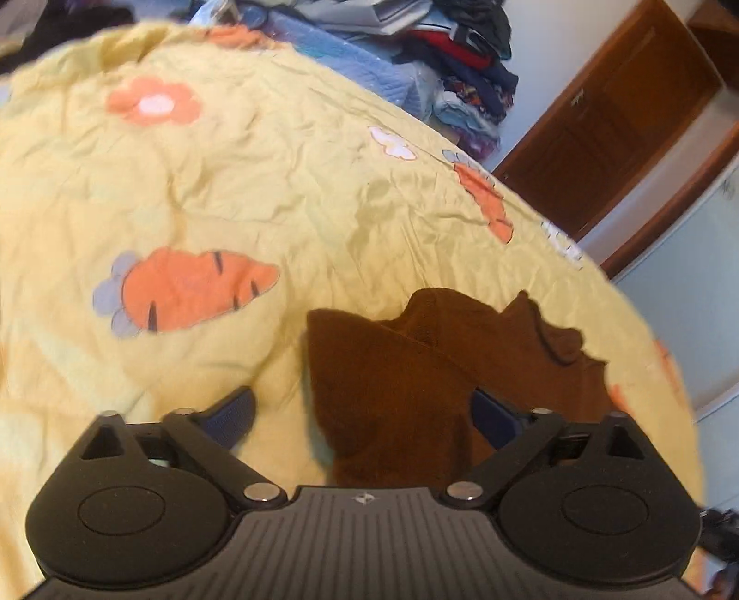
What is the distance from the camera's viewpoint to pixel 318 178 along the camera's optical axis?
0.826 ft

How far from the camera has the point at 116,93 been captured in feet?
0.622

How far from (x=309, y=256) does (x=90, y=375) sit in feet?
0.454

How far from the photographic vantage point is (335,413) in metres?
0.146

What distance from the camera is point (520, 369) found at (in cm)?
24.4

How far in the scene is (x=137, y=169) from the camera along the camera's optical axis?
0.562ft

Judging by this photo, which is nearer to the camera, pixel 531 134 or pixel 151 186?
pixel 151 186

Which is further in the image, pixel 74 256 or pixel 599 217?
pixel 599 217

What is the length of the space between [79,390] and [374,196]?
247 millimetres

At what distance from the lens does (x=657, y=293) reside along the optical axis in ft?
3.463

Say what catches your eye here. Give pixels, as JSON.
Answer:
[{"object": "brown garment", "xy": [416, 369]}]

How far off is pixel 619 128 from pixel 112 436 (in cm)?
287.7

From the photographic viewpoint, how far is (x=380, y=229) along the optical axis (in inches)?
10.02

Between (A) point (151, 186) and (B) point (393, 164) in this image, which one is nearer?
(A) point (151, 186)

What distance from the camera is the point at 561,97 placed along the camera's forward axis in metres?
1.759

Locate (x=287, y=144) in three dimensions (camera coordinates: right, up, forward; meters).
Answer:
(-0.066, 0.137, 0.260)

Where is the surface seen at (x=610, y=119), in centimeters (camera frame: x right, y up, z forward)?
(174.3, 135.5, 173.0)

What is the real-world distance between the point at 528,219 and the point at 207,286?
1.548 ft
